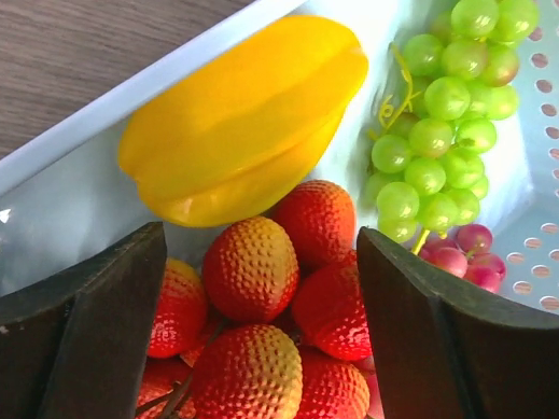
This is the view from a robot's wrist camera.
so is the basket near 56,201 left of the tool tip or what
yes
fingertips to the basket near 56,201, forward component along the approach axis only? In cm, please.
1.6 centimetres
